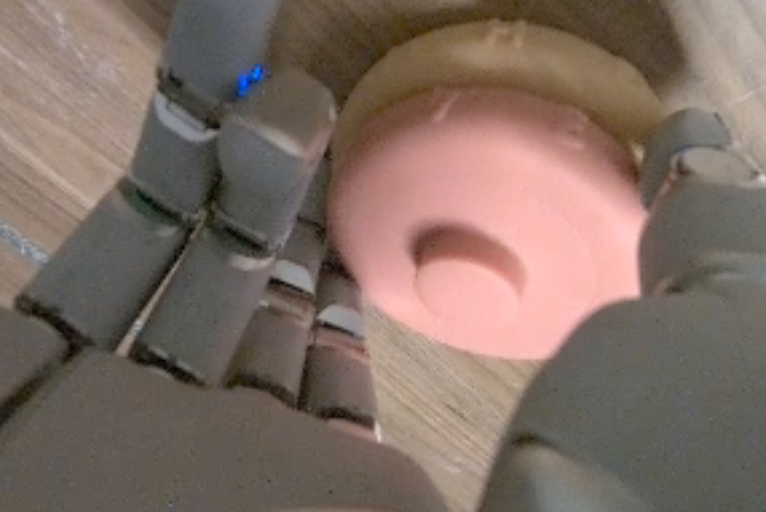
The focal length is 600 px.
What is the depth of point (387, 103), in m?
0.134
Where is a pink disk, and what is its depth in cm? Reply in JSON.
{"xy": [491, 239], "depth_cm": 12.9}
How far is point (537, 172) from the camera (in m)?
0.116
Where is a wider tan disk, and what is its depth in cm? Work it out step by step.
Location: (504, 60)
Edge pixels: (356, 86), (648, 83)
Span in the image = sqrt((648 - 356)^2 + (86 - 83)^2) = 292 px
Physical span ≈ 6.4 cm
Depth = focal length * physical span / span in the image = 600 * 6.4 / 292 = 13.2 cm
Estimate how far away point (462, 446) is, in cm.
30.1
